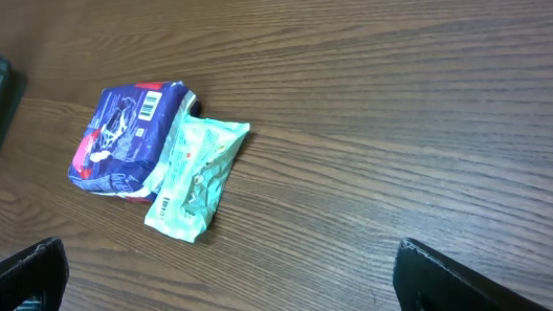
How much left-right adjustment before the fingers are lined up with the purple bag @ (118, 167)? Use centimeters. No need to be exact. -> Looks like 11 centimeters to the left.
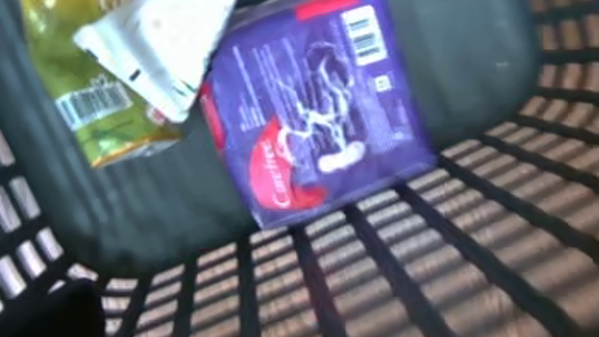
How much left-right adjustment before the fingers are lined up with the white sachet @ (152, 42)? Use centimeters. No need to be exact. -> Looks like 11 centimeters to the left.
